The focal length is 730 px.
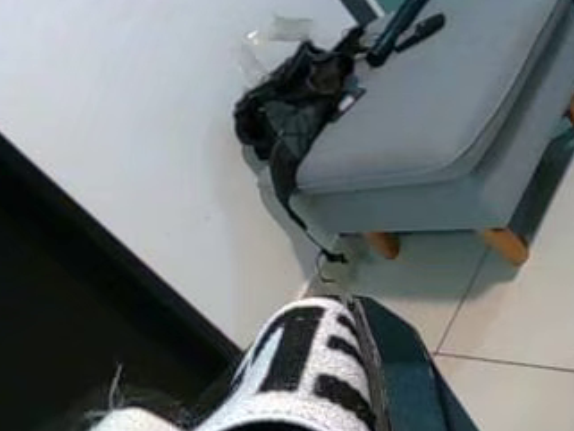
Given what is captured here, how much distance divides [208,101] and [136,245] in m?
0.301

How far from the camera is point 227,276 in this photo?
1.350m

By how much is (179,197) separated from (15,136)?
299 mm

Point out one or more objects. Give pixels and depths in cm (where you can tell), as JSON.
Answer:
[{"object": "grey footstool", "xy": [464, 99]}, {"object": "black bag", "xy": [295, 99], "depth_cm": 129.5}]

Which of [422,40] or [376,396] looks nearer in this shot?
[376,396]

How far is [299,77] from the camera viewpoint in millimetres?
1298

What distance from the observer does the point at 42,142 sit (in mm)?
1178

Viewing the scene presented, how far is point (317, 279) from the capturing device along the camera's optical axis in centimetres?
146.4

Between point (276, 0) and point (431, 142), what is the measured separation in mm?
545

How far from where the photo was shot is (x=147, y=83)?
128.0 cm

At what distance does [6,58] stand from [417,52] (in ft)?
2.245

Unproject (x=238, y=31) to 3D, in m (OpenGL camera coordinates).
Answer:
(-0.093, 0.352, -1.384)

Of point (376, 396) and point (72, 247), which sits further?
point (72, 247)

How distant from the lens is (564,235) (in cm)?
121.2

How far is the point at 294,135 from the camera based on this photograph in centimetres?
126.4

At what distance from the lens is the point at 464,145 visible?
1.039 meters

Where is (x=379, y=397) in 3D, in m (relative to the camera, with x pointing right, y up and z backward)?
(0.011, -0.021, -0.082)
